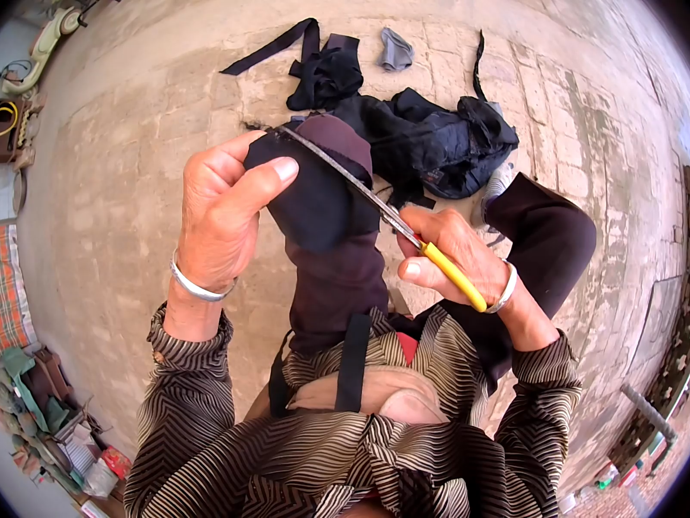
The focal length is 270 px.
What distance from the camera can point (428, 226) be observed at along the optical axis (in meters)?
0.215

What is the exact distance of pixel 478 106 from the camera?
0.604 meters

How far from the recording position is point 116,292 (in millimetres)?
849

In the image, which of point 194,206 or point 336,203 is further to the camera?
point 336,203

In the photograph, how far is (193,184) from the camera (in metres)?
0.138

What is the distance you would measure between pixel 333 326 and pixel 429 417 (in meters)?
0.184

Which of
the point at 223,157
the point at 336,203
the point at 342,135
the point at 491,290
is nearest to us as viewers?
the point at 223,157

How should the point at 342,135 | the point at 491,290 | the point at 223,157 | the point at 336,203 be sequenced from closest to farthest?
1. the point at 223,157
2. the point at 336,203
3. the point at 491,290
4. the point at 342,135

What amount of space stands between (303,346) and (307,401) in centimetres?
9.0

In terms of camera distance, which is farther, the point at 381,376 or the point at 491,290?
the point at 381,376

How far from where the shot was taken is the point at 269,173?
5.44 inches

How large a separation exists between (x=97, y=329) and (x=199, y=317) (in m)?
1.421

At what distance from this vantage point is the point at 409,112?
609mm

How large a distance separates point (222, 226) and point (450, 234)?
0.167 metres

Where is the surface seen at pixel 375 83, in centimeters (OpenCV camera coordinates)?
(9.8, -53.1, 67.6)

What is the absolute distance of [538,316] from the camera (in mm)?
214

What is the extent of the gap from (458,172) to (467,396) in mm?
574

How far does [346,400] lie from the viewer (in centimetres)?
29.1

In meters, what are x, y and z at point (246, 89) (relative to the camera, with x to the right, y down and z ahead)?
(-0.313, -0.551, 0.691)

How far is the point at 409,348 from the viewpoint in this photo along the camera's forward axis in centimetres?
34.1

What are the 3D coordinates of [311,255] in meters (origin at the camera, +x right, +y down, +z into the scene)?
(-0.042, -0.004, 0.333)

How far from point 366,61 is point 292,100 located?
270 mm

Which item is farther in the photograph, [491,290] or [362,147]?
[362,147]
